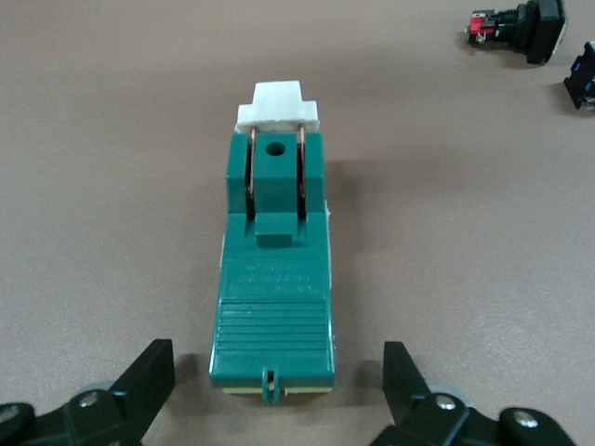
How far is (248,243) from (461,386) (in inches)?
4.07

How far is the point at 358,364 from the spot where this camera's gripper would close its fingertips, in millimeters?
38

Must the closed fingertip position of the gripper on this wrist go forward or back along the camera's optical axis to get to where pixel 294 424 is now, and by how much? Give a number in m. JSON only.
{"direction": "back", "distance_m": 0.027}

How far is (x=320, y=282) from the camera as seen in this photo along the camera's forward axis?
0.14 metres

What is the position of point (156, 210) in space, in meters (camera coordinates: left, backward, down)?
(0.080, -0.199, -0.009)

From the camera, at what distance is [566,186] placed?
0.666 ft

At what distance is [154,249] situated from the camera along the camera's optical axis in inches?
7.27

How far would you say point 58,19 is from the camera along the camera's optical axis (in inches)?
12.94

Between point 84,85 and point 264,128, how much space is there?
18.8cm

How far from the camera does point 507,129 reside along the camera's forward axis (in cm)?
23.1

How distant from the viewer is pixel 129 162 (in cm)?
22.1

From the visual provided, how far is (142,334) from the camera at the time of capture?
0.523 ft

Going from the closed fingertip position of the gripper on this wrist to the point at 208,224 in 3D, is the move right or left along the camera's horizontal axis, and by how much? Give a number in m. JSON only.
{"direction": "left", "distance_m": 0.039}

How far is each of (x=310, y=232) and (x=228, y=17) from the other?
0.883ft

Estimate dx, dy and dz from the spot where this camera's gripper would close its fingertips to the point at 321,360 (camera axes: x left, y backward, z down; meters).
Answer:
(-0.017, 0.041, -0.016)

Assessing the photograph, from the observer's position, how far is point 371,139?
8.97 inches

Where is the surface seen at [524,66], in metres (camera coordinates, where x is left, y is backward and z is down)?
(-0.171, -0.273, -0.123)

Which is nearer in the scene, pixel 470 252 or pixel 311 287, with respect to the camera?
pixel 311 287

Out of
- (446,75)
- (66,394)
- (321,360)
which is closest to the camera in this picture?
(321,360)

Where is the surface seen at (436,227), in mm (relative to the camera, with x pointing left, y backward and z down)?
(-71, -188, 0)

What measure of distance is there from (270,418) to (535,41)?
0.31 m

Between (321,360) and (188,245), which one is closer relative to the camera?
(321,360)

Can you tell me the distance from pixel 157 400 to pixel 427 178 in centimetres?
17.4

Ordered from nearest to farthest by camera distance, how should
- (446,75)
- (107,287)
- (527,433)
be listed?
(527,433), (107,287), (446,75)

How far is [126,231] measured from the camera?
191mm

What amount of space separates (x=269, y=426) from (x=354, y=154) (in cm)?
15.3
